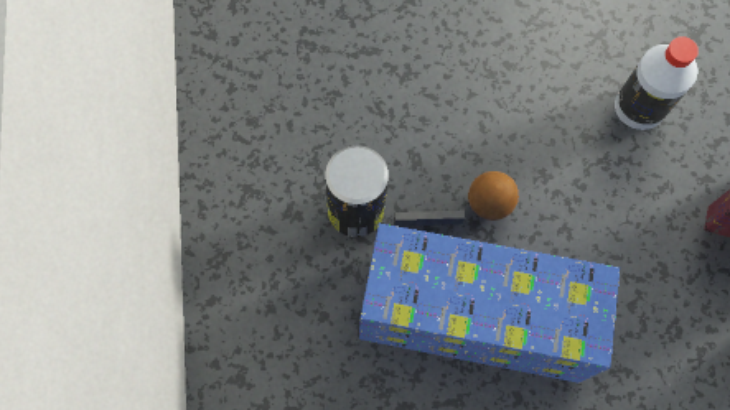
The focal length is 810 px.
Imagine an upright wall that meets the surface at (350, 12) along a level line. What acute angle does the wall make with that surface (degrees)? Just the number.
90

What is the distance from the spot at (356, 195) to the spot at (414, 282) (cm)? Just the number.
11

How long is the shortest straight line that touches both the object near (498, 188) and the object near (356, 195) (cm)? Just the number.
10

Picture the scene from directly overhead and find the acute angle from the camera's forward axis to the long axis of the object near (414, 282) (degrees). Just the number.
82

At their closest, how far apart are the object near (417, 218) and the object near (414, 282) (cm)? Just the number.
4

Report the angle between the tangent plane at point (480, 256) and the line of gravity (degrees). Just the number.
90

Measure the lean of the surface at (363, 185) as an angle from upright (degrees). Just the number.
90

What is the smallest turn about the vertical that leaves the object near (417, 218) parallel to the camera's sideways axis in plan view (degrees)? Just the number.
2

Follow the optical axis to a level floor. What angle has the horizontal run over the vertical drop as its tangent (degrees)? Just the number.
20

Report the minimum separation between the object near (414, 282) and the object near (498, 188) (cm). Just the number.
6

